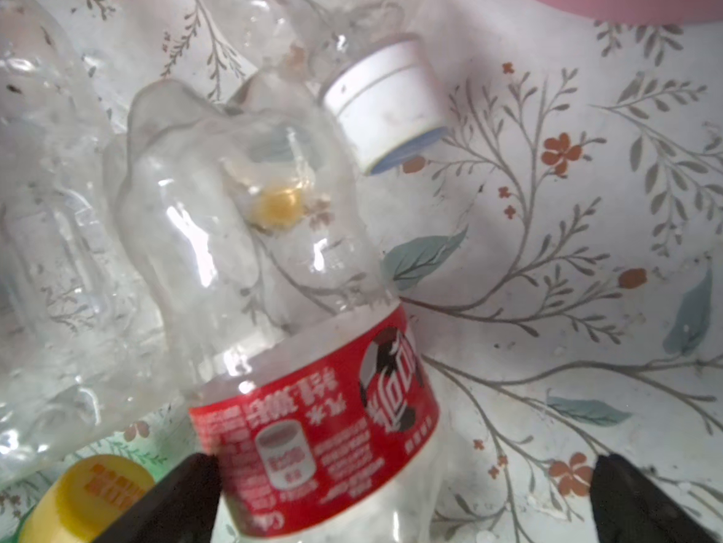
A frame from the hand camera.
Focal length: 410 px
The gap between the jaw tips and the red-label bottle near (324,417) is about 2.3 cm.
